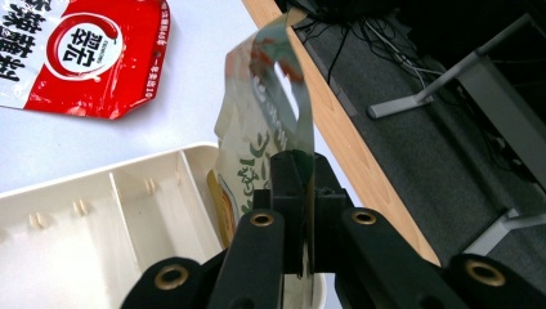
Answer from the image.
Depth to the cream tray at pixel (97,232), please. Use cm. 21
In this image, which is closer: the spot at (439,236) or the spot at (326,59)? spot at (439,236)
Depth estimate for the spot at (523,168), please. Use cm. 156
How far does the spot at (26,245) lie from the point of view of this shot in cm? 19
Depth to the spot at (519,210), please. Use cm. 150
